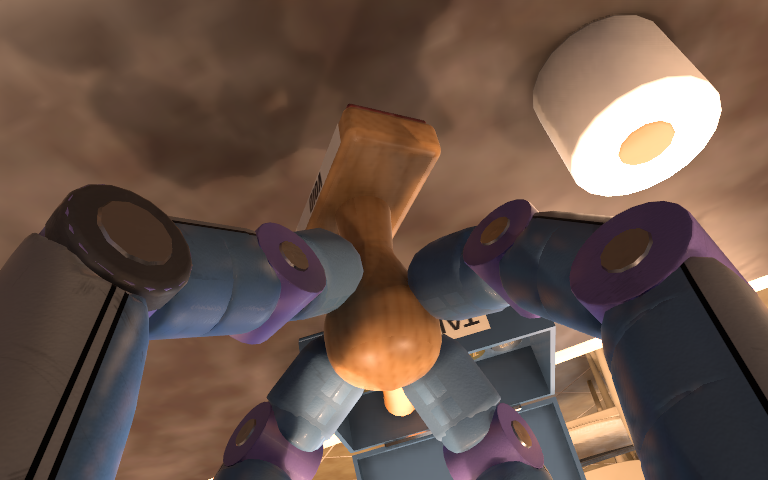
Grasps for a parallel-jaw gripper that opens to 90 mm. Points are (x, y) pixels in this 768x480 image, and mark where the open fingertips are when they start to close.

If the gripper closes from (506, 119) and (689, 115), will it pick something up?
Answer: Yes

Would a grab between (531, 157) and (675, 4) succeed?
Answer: Yes

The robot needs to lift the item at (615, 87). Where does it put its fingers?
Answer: [[530, 155], [704, 30]]

